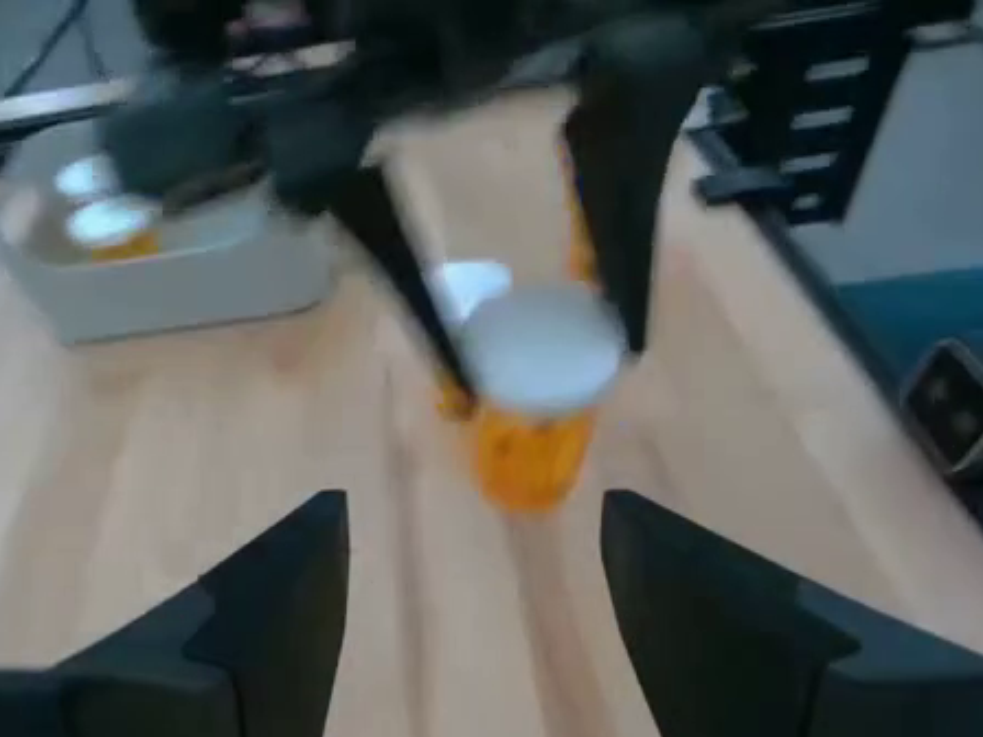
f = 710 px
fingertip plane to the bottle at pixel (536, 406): 7.6 cm
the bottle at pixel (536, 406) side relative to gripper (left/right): right
